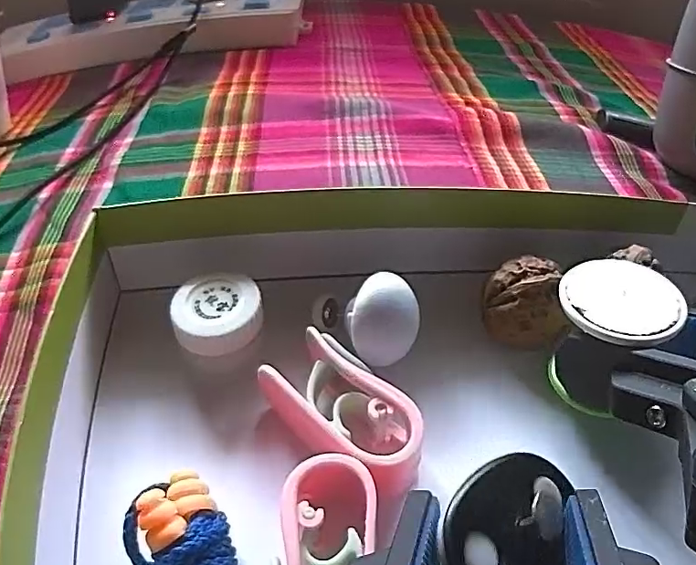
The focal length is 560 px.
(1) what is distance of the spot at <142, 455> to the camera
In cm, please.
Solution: About 14.2 cm
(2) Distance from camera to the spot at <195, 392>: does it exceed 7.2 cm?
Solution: Yes
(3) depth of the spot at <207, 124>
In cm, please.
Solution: About 27.1 cm
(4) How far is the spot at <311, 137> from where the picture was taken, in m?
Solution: About 0.263 m
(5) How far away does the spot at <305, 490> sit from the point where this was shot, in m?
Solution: About 0.119 m
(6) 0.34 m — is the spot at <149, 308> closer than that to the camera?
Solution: Yes
